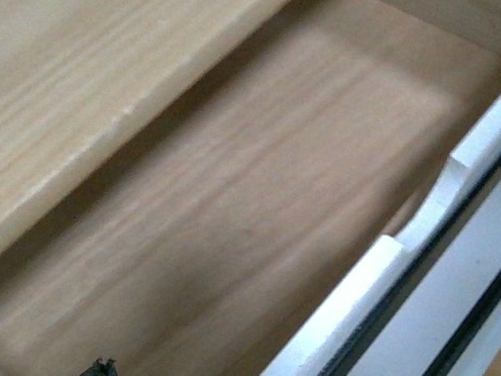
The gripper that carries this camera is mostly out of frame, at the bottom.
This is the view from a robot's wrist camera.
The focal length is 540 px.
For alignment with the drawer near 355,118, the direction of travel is right.
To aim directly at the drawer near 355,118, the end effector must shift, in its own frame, down.
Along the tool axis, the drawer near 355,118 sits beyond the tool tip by 24.0 cm.
